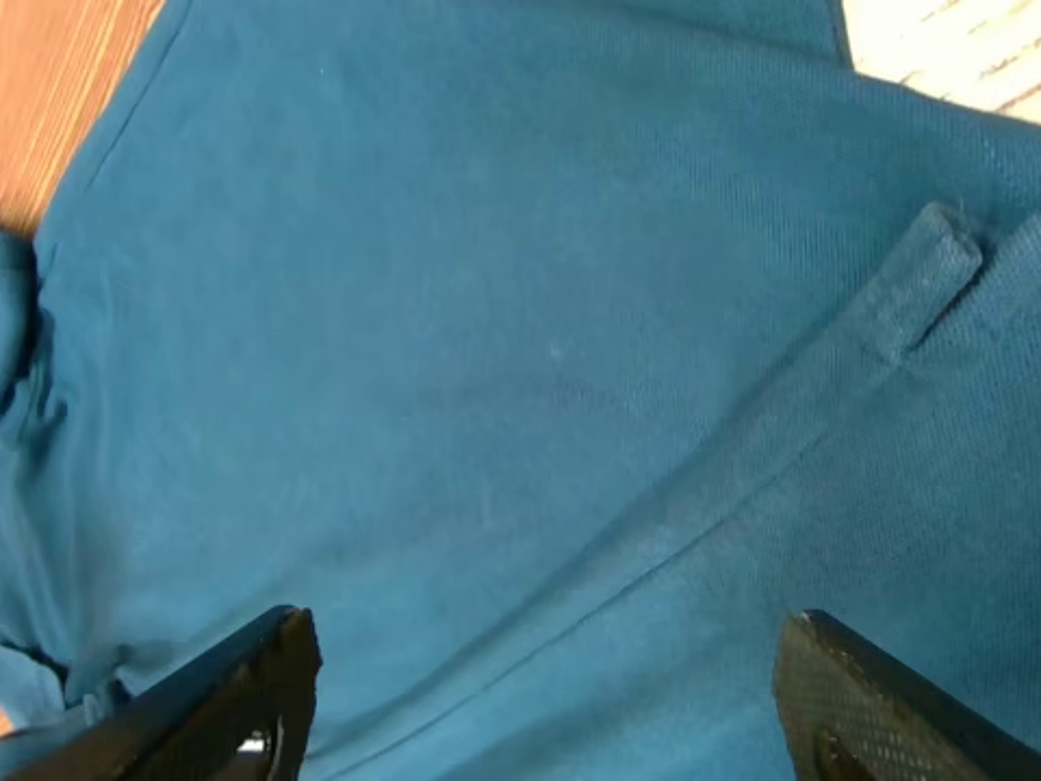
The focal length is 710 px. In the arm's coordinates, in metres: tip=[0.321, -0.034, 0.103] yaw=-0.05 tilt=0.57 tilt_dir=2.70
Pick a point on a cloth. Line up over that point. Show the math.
Cloth: pixel (495, 346)
Where the gripper would land: (761, 440)
Gap right in the image ≈ -0.088 m
Gap up in the image ≈ 0.018 m
Image right, in the arm's axes = (cos(yaw), sin(yaw)) = (cos(-0.05), sin(-0.05)) = (0.999, -0.050)
Image up, in the arm's axes = (-sin(yaw), cos(yaw)) = (0.050, 0.999)
Move = gap right · image right + gap up · image up = -0.088 · (0.999, -0.050) + 0.018 · (0.050, 0.999) = (-0.087, 0.022) m
Goal = tip + move = (0.321, -0.034) + (-0.087, 0.022) = (0.234, -0.012) m
Length of the move = √((-0.087)² + 0.022²) = 0.090 m
Lined up already (within 0.02 m)? 0.090 ≥ 0.02, so no
